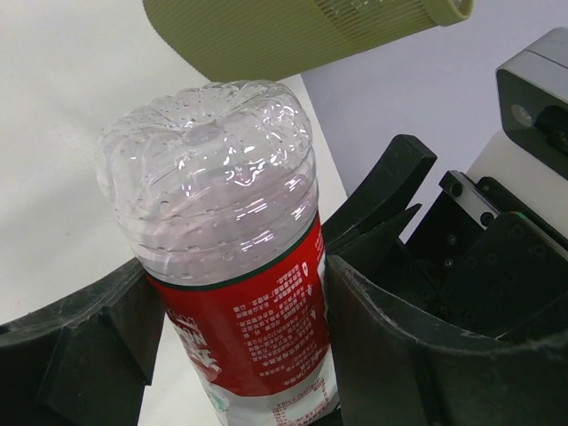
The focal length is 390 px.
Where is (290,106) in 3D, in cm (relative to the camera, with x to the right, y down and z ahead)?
(0.2, -2.9, 10.7)

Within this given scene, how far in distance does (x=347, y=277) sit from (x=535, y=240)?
3.08 inches

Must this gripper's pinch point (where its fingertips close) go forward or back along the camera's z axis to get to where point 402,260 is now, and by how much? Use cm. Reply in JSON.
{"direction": "forward", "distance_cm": 5.0}

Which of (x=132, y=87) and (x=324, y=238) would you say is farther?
(x=132, y=87)

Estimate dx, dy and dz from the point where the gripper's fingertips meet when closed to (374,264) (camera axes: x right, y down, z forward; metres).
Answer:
(0.062, 0.009, 0.058)

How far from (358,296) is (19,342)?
7.4 centimetres

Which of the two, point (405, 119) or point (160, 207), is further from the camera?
point (405, 119)

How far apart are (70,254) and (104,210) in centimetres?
5.6

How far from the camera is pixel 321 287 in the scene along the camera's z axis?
0.428ft

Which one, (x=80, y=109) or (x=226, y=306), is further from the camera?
(x=80, y=109)

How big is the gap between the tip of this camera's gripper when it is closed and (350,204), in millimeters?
71

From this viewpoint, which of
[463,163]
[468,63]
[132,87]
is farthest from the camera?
[463,163]

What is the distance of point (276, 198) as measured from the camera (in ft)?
0.34

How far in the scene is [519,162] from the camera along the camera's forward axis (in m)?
0.16

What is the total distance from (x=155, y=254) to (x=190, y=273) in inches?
0.42

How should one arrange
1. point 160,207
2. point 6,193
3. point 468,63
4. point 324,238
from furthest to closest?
point 468,63
point 6,193
point 324,238
point 160,207

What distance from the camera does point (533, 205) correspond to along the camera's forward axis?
15.8cm

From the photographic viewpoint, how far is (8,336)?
0.214 ft

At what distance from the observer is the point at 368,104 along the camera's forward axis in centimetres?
71.9

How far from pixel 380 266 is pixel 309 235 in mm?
107

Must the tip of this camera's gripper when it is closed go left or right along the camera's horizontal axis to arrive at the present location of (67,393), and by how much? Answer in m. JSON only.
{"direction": "left", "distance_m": 0.026}

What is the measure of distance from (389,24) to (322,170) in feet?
1.15

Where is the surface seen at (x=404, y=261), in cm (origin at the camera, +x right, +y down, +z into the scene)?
(6.0, 2.4, 19.8)

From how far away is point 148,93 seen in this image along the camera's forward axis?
0.45 m

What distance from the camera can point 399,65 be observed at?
0.66 meters

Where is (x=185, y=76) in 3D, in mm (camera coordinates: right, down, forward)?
(-128, -176, 492)

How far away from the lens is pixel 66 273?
0.35m
